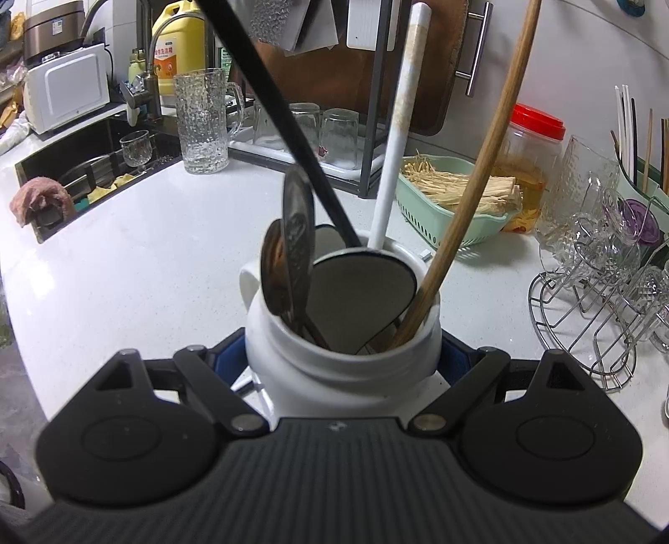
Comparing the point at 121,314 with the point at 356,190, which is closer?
the point at 121,314

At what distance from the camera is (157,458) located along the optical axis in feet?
0.131

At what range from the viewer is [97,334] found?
0.208 m

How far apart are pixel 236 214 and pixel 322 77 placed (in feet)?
0.854

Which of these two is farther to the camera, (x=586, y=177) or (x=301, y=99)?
(x=301, y=99)

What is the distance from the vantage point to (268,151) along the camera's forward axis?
17.67 inches

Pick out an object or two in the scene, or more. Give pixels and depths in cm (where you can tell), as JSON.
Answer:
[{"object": "white ceramic jar", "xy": [343, 377], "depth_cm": 8.3}, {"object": "white handle", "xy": [402, 126], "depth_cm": 10.5}, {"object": "glass mug", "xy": [201, 121]}, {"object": "sink", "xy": [84, 168], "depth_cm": 49.0}, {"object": "wooden handle", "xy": [481, 168], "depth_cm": 7.9}]

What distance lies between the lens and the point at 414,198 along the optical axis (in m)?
0.315

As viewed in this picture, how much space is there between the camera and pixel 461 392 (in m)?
0.063

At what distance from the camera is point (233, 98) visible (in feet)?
1.476

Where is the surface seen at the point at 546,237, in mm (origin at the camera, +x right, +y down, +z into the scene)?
(286, -28, 359)

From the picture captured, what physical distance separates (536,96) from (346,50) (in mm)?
290

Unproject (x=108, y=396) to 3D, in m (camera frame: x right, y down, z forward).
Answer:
(-0.053, 0.032, 0.051)

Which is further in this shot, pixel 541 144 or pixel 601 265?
pixel 541 144

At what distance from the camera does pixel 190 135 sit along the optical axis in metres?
0.400

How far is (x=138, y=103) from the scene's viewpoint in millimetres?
606

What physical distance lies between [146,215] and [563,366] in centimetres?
42.7

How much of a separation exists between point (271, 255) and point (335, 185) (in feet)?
1.154
